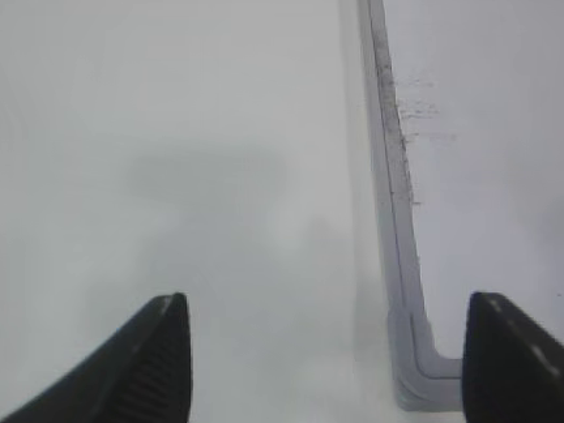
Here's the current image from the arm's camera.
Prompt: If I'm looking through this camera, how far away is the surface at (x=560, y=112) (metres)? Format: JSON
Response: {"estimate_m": 0.404}

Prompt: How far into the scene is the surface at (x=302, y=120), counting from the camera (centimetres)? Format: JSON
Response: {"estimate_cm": 41.6}

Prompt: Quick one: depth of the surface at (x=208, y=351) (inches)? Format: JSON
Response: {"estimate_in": 12.9}

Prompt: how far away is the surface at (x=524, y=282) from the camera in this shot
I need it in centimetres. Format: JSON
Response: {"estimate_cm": 33.6}

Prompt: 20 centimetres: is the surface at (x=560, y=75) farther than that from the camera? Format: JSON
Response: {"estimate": true}

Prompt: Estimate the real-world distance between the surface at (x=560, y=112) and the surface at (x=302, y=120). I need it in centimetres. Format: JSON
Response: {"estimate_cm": 16.7}

